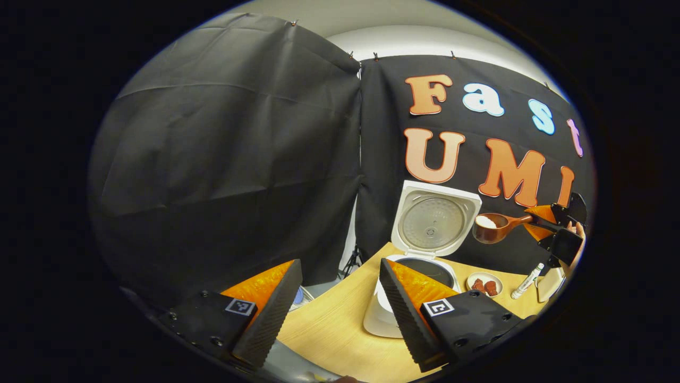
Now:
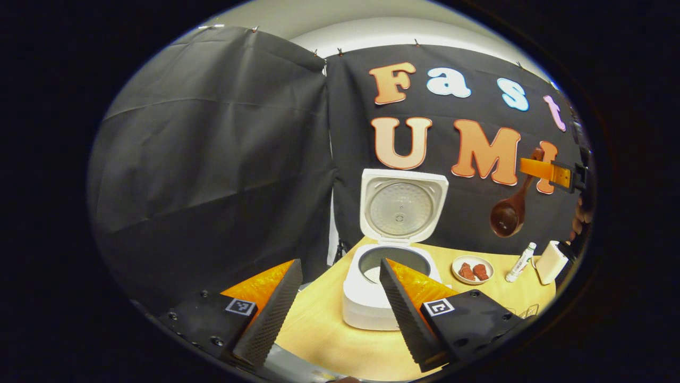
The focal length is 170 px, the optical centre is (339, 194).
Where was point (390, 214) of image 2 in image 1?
[422, 227]
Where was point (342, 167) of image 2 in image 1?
[370, 174]
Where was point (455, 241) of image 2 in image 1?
[475, 258]
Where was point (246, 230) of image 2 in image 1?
[268, 228]
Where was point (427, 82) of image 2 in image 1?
[463, 97]
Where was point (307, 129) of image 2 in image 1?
[340, 132]
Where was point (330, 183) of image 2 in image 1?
[355, 189]
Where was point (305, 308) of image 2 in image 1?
[322, 314]
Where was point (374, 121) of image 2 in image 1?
[407, 131]
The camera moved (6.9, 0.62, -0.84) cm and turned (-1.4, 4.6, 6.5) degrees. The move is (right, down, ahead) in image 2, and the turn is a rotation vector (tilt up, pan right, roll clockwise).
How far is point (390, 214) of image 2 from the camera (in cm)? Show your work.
Match in image 1: (422, 227)
Lens distortion: too large to triangulate
Estimated depth ≈ 48.4 cm
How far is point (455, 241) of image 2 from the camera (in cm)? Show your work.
Match in image 1: (475, 258)
Lens distortion: too large to triangulate
Estimated depth ≈ 71.8 cm
